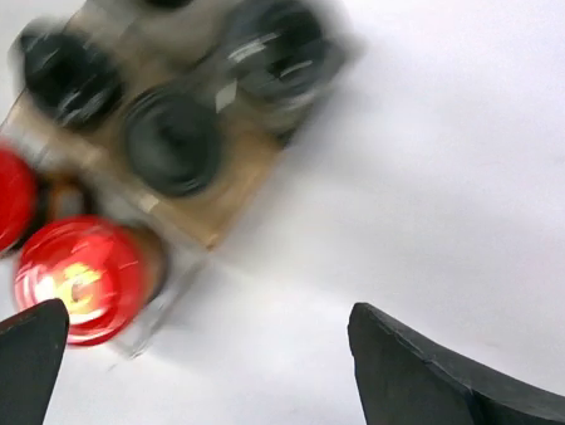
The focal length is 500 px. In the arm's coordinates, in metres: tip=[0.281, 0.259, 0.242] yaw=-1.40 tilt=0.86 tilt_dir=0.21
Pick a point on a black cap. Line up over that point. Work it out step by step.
Black cap: pixel (172, 135)
Spot straight below the gripper: (232, 270)
Gap right in the picture ≈ -0.028 m
Gap up in the picture ≈ 0.078 m
Picture right, in the arm's axes = (cos(yaw), sin(yaw)) = (cos(-1.40), sin(-1.40)) = (0.170, -0.985)
Picture up, in the arm's axes = (-sin(yaw), cos(yaw)) = (0.985, 0.170)
Move = gap right × picture right + gap up × picture up = -0.028 × (0.170, -0.985) + 0.078 × (0.985, 0.170) = (0.072, 0.041) m
New position = tip + move = (0.281, 0.259) + (0.072, 0.041) = (0.353, 0.300) m
Length of the move = √(0.072² + 0.041²) = 0.083 m
Lined up already (within 0.02 m)? 0.083 ≥ 0.02, so no
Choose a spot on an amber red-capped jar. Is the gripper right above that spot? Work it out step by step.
Amber red-capped jar: pixel (101, 265)
Spot straight below the gripper: (232, 270)
Gap right in the picture ≈ -0.057 m
Gap up in the picture ≈ 0.011 m
Picture right, in the arm's axes = (cos(yaw), sin(yaw)) = (cos(-1.40), sin(-1.40)) = (0.170, -0.985)
Picture up, in the arm's axes = (-sin(yaw), cos(yaw)) = (0.985, 0.170)
Move = gap right × picture right + gap up × picture up = -0.057 × (0.170, -0.985) + 0.011 × (0.985, 0.170) = (0.001, 0.058) m
New position = tip + move = (0.281, 0.259) + (0.001, 0.058) = (0.282, 0.317) m
Length of the move = √(0.001² + 0.058²) = 0.058 m
Lined up (within 0.02 m)? 0.058 ≥ 0.02, so no
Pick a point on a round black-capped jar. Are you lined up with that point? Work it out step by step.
Round black-capped jar: pixel (72, 78)
Spot straight below the gripper: (232, 270)
Gap right in the picture ≈ -0.082 m
Gap up in the picture ≈ 0.108 m
Picture right, in the arm's axes = (cos(yaw), sin(yaw)) = (cos(-1.40), sin(-1.40)) = (0.170, -0.985)
Picture up, in the arm's axes = (-sin(yaw), cos(yaw)) = (0.985, 0.170)
Move = gap right × picture right + gap up × picture up = -0.082 × (0.170, -0.985) + 0.108 × (0.985, 0.170) = (0.092, 0.099) m
New position = tip + move = (0.281, 0.259) + (0.092, 0.099) = (0.373, 0.358) m
Length of the move = √(0.092² + 0.099²) = 0.135 m
Lined up (within 0.02 m)? 0.135 ≥ 0.02, so no
